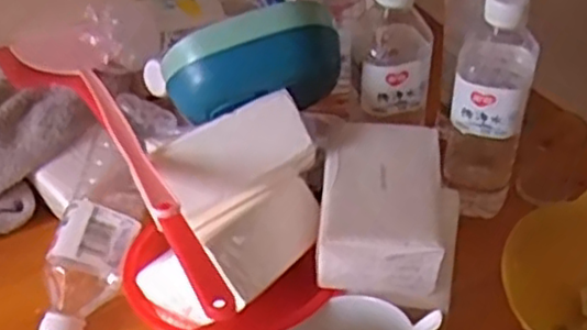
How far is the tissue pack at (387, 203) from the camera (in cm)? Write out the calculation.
Endpoints: (401, 124), (401, 307)
Actual span ≈ 14.2 cm
Span in pixels = 307 - 124 = 183 px
Focal length ≈ 740 px
Depth = focal length * actual span / span in pixels = 740 * 14.2 / 183 = 57.4 cm
